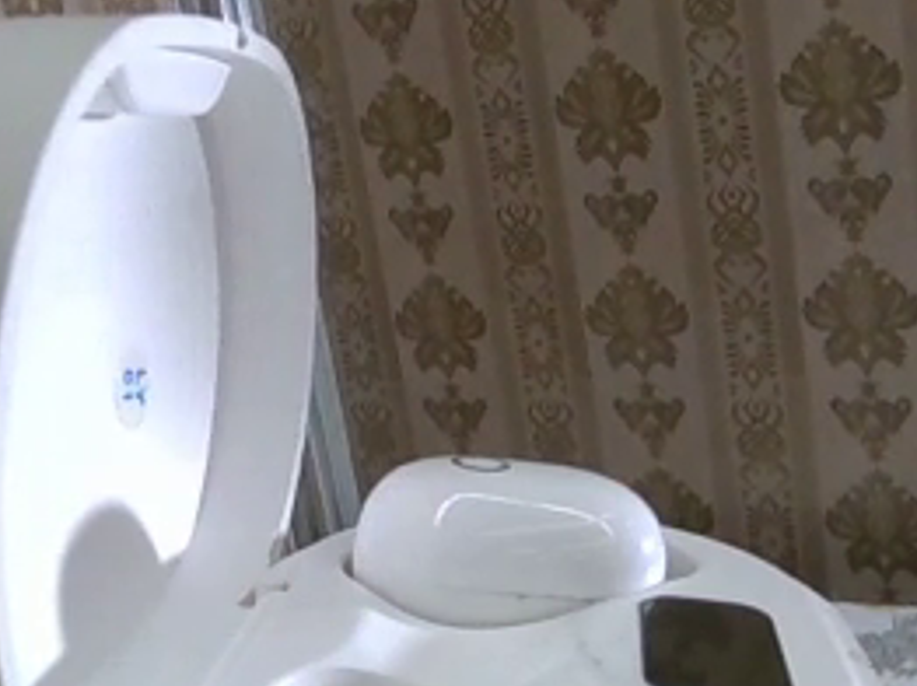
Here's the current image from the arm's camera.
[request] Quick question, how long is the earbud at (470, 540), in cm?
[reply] 2.0 cm end to end.
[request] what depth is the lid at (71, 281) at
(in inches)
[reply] Looks like 2.8 in.
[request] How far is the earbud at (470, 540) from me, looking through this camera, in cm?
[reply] About 8.8 cm from the camera.
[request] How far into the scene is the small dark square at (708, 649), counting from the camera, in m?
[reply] It's roughly 0.080 m from the lens.
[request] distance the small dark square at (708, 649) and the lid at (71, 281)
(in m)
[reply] About 0.042 m apart.
